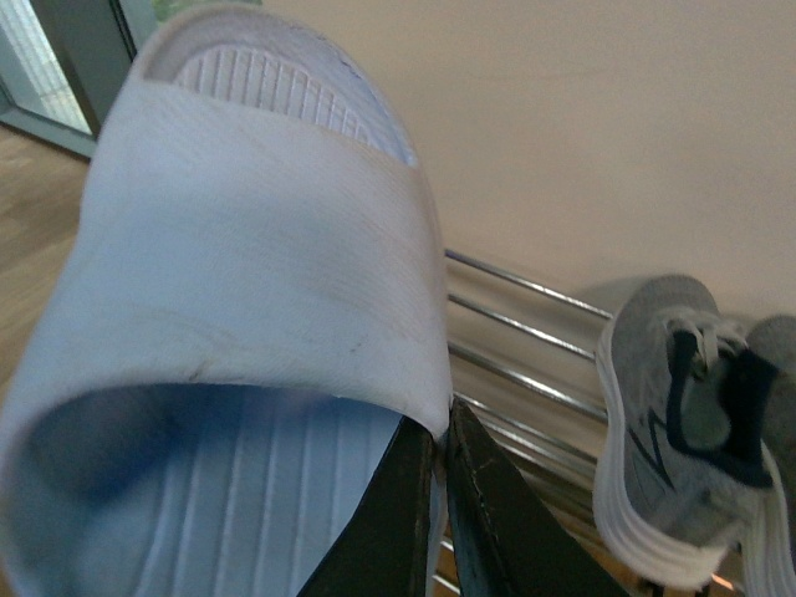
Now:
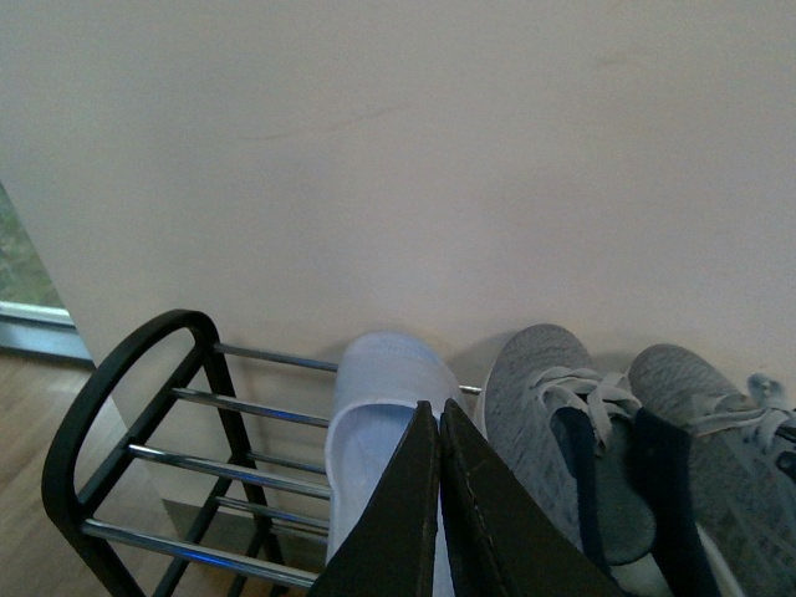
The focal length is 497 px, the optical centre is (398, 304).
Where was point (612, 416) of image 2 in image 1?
[721, 351]
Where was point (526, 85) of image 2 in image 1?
[730, 67]
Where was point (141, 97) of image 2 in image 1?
[401, 30]
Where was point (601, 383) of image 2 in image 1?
[719, 326]
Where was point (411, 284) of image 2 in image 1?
[576, 217]
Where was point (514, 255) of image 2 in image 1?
[674, 210]
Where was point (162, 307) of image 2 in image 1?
hidden
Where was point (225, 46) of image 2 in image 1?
out of view
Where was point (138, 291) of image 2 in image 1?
hidden
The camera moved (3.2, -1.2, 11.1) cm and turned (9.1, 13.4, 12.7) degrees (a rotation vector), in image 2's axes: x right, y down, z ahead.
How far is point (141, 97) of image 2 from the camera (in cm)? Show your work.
Same point in image 1: (401, 30)
Lens distortion: small
Without the rotation = (401, 30) rotated by (-9.1, -13.4, -12.7) degrees = (237, 135)
Disparity in x = 237 - 141 = 96 px
Pixels from centre = 237 - 398 = -161 px
Depth = (focal length * move right - pixels from centre * move ahead) / disparity = (497 * 3.2 - (-161) * 11.1) / 96 = (1590.4 - (-1787.1)) / 96 = 3377.5 / 96 = 35.2 cm
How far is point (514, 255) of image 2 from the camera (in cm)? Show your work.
Same point in image 1: (674, 210)
Lens distortion: small
Without the rotation = (674, 210) rotated by (-9.1, -13.4, -12.7) degrees = (518, 255)
Disparity in x = 518 - 514 = 4 px, too small to triangulate
Depth by eye ~ 36.0 cm
